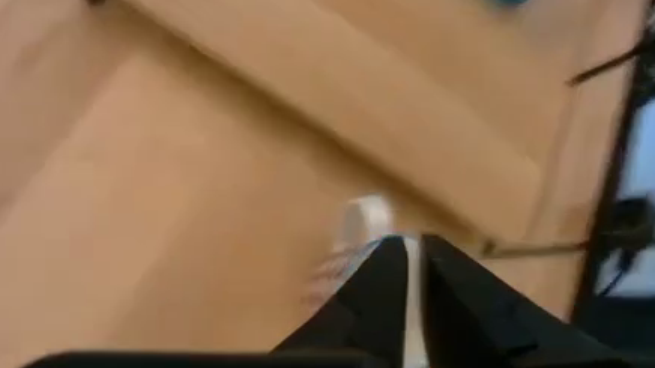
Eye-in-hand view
Need to know if the spot at [119, 75] is further from the camera than the spot at [33, 332]. Write 1 for yes and 0 for no. Answer: 1
Can you tell how far the spot at [472, 268] is from the camera, in cm? Tell me briefly. Answer: Approximately 8.4 cm.
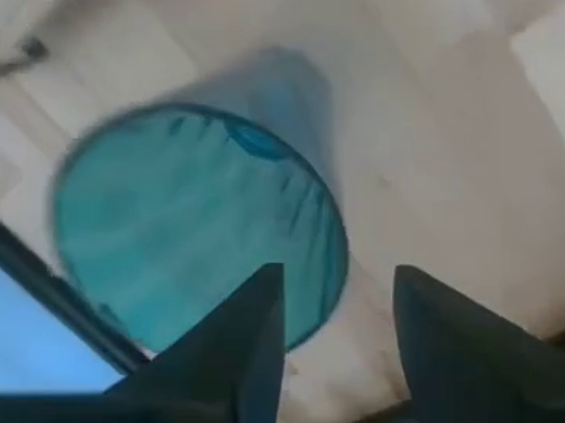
Need to know if the spot at [509, 361] is further from the camera than the spot at [379, 17]. Write 1 for yes and 0 for no. Answer: 0
Can you tell how far the spot at [481, 322] is from the camera, in cm? Tell me briefly. Answer: Approximately 7.8 cm.
